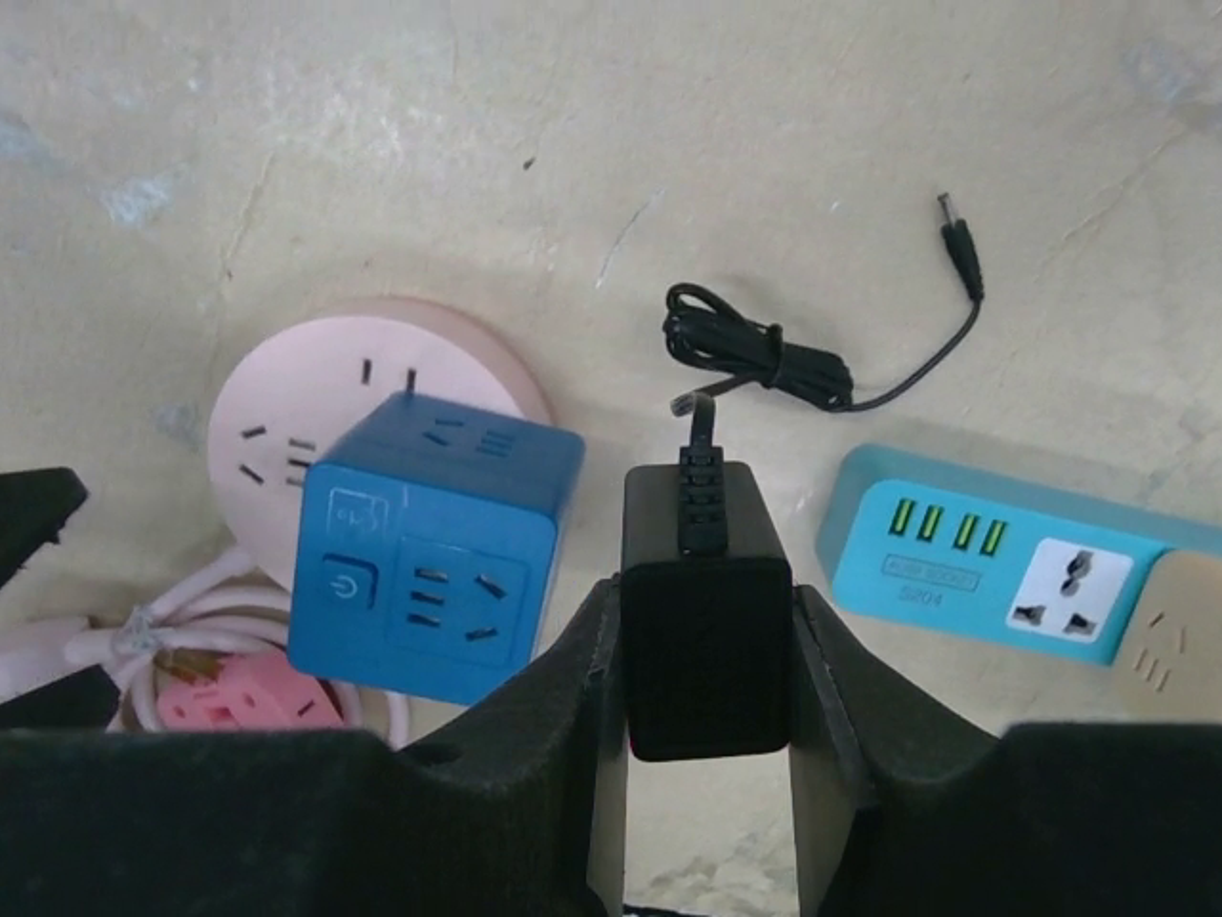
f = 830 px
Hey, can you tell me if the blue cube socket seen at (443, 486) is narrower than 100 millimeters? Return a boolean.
True
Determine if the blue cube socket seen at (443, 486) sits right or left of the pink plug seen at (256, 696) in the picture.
Right.
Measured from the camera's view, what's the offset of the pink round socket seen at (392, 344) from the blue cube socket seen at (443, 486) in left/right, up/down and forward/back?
30 millimeters left, then 40 millimeters up, then 45 millimeters forward.
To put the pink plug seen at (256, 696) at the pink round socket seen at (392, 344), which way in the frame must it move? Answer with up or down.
Up.
